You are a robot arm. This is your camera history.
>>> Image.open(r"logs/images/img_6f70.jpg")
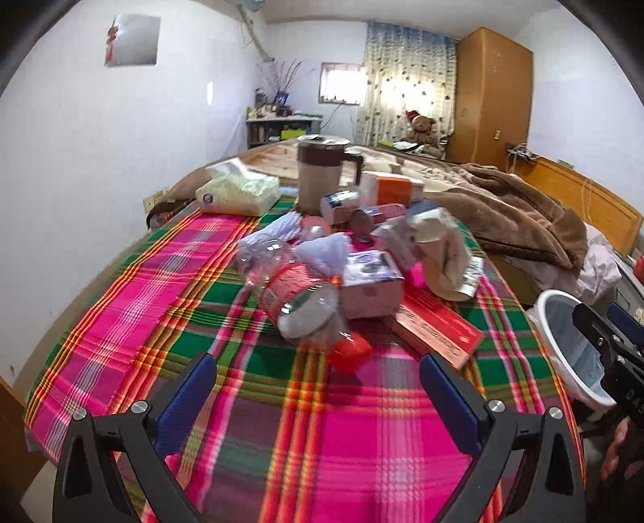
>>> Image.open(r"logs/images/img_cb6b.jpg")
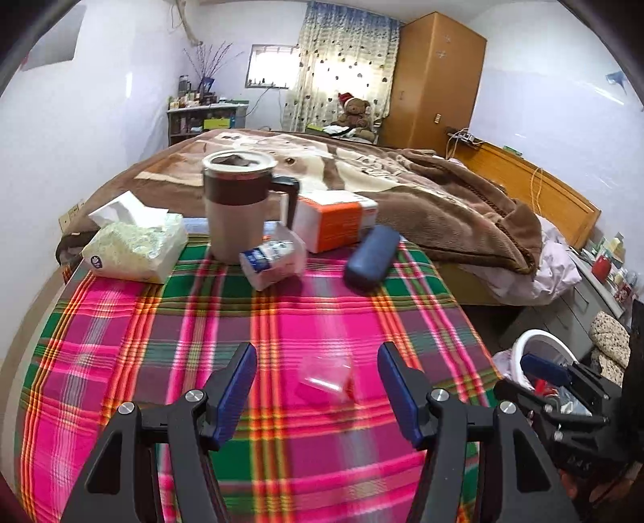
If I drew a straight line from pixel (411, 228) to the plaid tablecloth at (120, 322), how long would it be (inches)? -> 25 in.
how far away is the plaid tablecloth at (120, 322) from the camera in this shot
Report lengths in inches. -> 8 in.
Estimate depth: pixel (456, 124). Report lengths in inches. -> 61 in.
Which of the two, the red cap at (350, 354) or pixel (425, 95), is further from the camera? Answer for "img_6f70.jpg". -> Pixel (425, 95).
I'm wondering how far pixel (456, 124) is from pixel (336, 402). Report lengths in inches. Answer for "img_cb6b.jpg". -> 91 in.
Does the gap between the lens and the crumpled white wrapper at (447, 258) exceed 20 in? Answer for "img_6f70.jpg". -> No.
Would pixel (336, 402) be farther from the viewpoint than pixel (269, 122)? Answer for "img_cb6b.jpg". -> No.
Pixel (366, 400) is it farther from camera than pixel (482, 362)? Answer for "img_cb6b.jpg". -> No.
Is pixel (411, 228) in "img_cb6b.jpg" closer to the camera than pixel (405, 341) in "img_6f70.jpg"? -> No.
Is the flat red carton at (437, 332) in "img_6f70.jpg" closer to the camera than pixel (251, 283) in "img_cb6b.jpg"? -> Yes.
